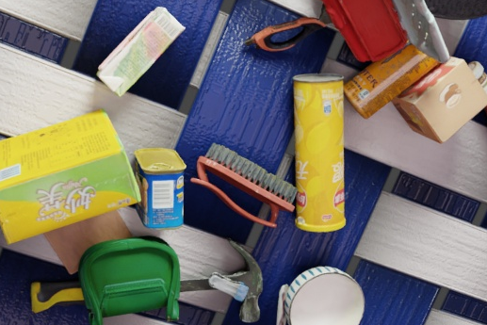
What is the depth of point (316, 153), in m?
1.161
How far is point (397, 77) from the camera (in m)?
1.161
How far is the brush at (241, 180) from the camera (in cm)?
118.3
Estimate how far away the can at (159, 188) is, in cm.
113.2
